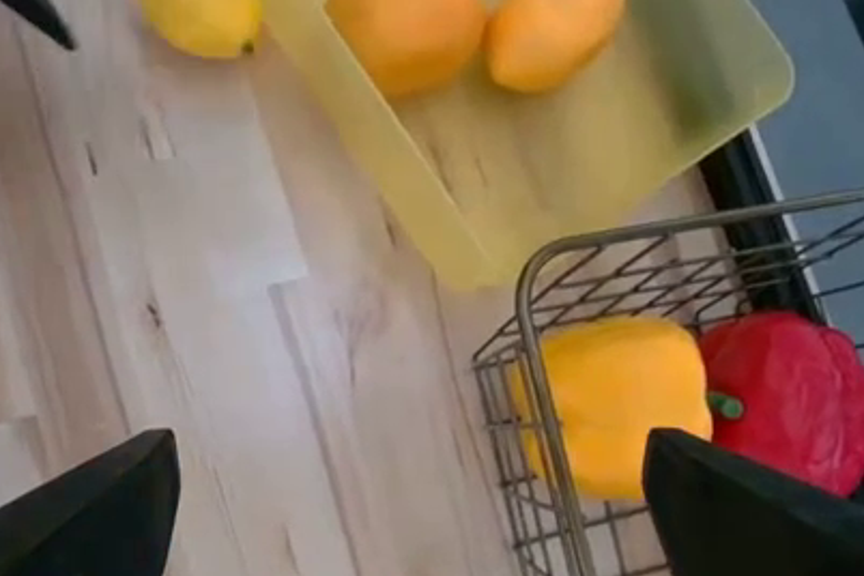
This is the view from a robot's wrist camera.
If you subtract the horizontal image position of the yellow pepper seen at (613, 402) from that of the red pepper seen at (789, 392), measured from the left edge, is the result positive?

yes

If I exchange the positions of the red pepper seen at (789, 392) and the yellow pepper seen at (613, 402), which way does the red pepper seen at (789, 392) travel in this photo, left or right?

left

